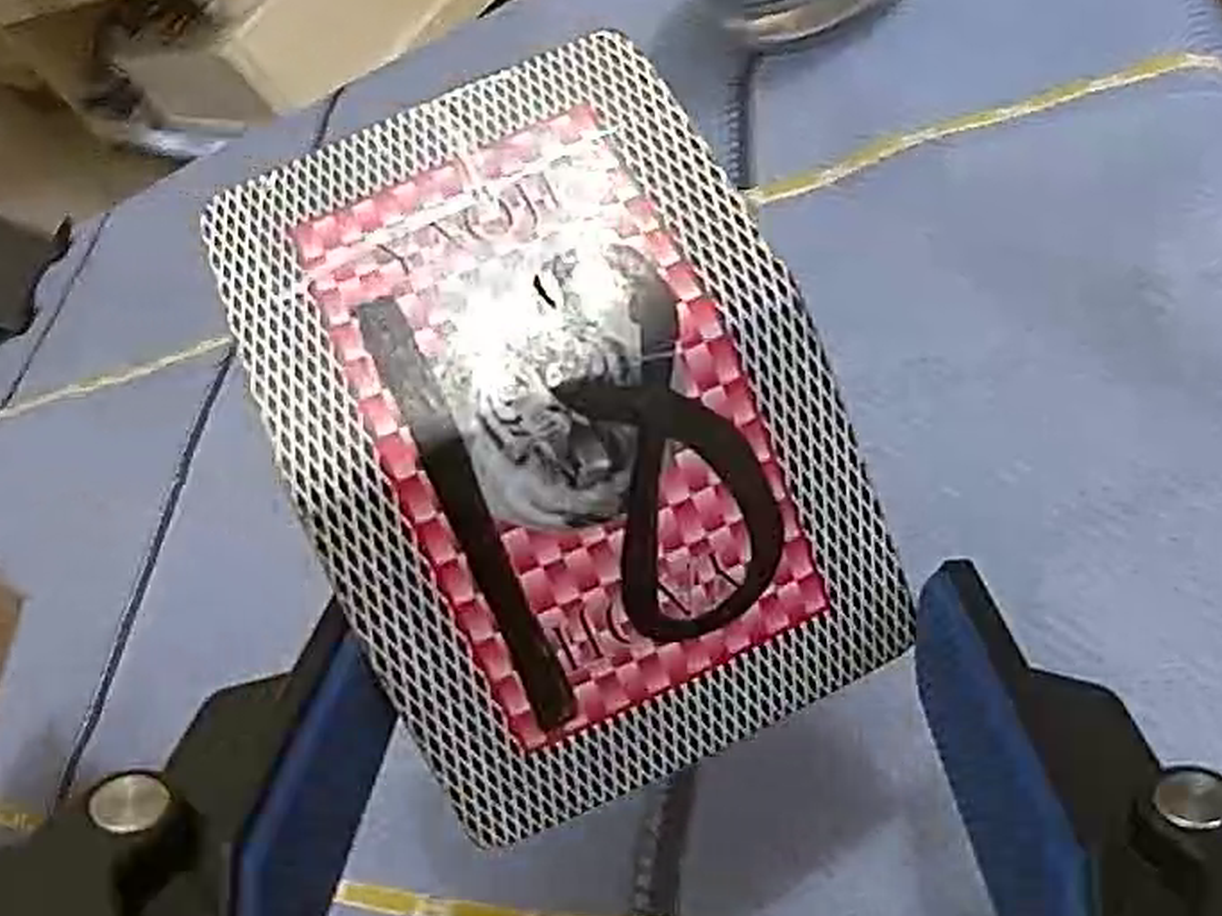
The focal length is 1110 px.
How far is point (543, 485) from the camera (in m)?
0.100
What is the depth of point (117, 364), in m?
0.351
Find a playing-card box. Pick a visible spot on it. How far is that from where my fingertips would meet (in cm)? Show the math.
Where the fingertips would meet: at (665, 612), depth ≈ 12.9 cm
Playing-card box: at (539, 376), depth ≈ 10.1 cm
Ahead = object depth - fingertip depth = 10.1 - 12.9 = -2.8 cm
Right of the fingertips ≈ -1.2 cm
Down from the fingertips ≈ -3.0 cm
Distance = √(ahead² + right² + down²) = √((-2.8)² + (-1.2)² + (-3.0)²) = 4.3 cm
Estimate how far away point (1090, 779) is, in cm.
7.7
